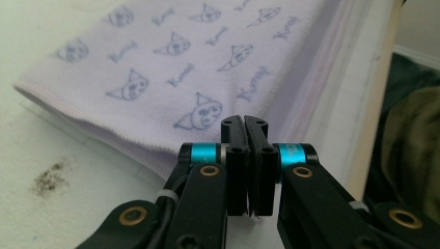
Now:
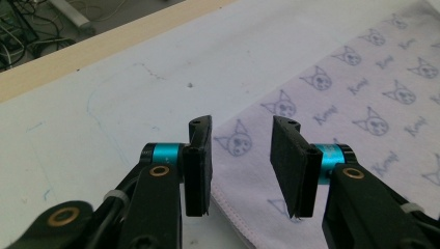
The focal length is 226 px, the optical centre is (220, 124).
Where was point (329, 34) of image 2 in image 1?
out of view
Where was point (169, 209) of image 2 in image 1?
on the gripper
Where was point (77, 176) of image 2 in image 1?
out of view
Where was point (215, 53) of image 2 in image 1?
out of view
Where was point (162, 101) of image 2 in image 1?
out of view
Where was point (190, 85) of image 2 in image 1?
out of view
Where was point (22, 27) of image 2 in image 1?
out of view
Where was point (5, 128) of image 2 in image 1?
out of view
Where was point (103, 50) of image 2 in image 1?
out of view
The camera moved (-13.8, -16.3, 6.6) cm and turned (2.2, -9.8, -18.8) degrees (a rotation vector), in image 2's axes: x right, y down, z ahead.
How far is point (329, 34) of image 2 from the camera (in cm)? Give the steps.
Same point in image 1: out of view, so can't triangulate
Depth by eye ~ 28.7 cm
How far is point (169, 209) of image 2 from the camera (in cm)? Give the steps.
Same point in image 1: it moves with the camera, so can't triangulate
Depth by eye ~ 5.5 cm
